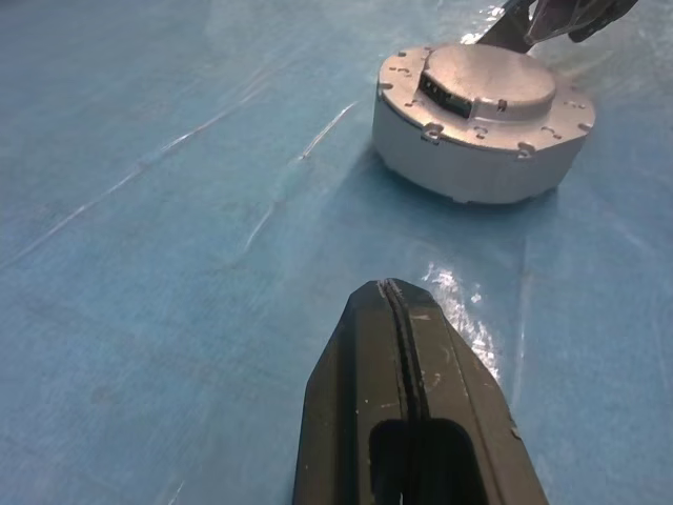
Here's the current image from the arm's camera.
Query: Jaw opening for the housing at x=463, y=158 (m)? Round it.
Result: 0.09 m.
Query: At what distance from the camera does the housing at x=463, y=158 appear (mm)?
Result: 163 mm.
